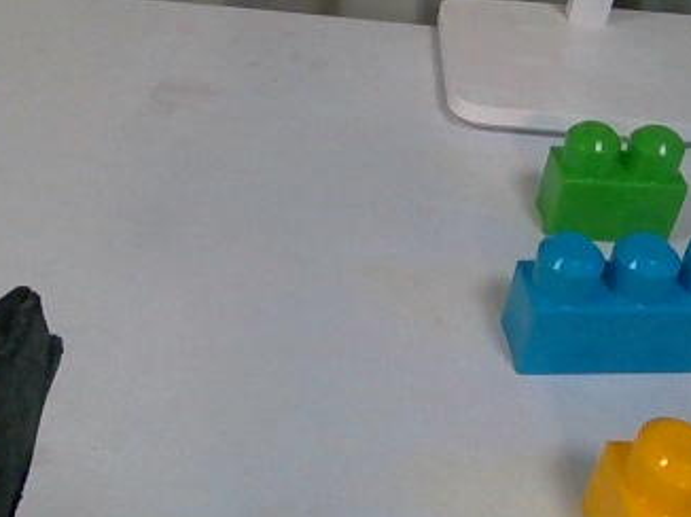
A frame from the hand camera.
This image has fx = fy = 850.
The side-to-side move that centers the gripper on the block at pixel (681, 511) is 0.102 meters to the right.
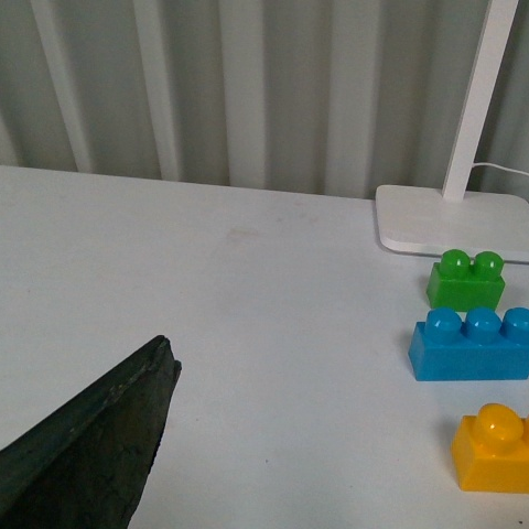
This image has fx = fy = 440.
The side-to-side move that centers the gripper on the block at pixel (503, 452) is 0.102 meters to the right.
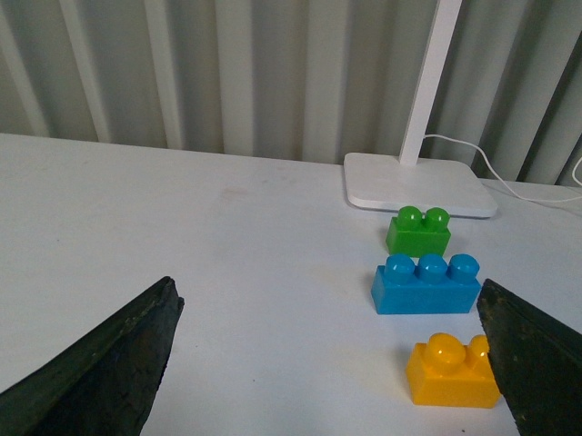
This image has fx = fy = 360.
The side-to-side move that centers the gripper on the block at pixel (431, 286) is 0.119 meters to the right.
